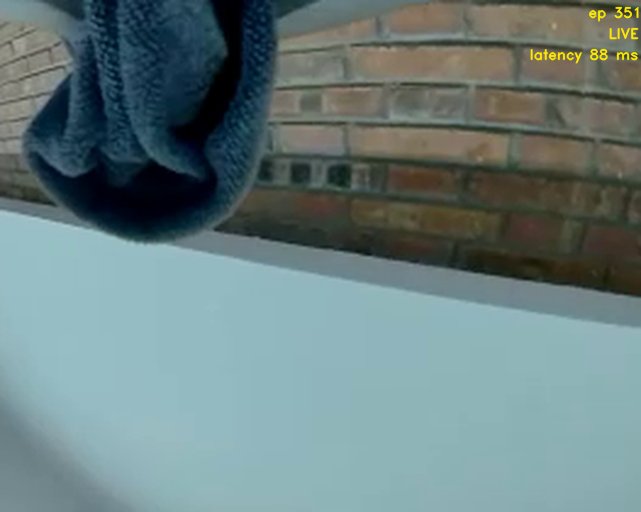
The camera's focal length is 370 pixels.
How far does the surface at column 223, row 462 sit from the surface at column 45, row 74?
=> My estimate is 108.4 cm.
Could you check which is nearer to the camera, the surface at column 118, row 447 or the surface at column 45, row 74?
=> the surface at column 45, row 74
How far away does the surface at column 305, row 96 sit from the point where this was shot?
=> 57.6 cm.
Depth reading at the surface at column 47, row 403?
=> Around 111.5 cm.
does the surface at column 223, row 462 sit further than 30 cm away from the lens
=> yes
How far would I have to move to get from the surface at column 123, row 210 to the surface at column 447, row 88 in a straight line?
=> It's about 54.5 cm.
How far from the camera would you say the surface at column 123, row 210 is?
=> The camera is 8.5 cm from the surface at column 123, row 210.
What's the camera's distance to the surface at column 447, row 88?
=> Depth: 52.0 cm.
